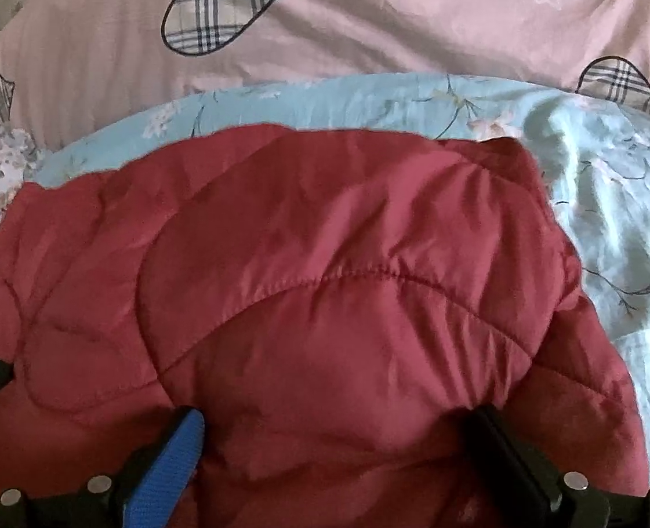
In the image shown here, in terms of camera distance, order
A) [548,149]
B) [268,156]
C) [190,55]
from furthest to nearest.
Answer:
1. [190,55]
2. [548,149]
3. [268,156]

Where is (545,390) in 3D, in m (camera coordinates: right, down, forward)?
(0.074, 0.040, 0.096)

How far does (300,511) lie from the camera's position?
82 mm

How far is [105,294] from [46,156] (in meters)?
0.676

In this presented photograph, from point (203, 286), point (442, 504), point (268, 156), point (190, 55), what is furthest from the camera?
point (190, 55)

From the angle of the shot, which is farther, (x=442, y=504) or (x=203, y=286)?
(x=203, y=286)

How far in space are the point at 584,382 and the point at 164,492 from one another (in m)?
0.134

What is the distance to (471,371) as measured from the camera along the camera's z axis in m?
0.101

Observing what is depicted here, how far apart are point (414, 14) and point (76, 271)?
45.0 centimetres

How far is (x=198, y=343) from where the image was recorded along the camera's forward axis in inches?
4.71

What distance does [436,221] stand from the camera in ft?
0.430

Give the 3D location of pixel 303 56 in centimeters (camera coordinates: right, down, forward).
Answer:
(-3.1, -28.9, 43.3)

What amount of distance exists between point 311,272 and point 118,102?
565 millimetres

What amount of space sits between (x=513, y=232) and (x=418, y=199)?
4.1cm

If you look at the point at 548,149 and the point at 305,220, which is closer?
the point at 305,220

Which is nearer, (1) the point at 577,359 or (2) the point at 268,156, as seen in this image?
(1) the point at 577,359

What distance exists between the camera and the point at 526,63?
1.234 ft

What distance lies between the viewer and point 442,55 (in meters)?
0.399

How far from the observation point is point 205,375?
0.112m

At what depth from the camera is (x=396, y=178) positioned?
145 millimetres

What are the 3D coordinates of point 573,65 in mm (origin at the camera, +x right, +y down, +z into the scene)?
(346, -299, 358)

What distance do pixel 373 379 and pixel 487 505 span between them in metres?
0.052

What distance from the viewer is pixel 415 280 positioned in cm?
11.7
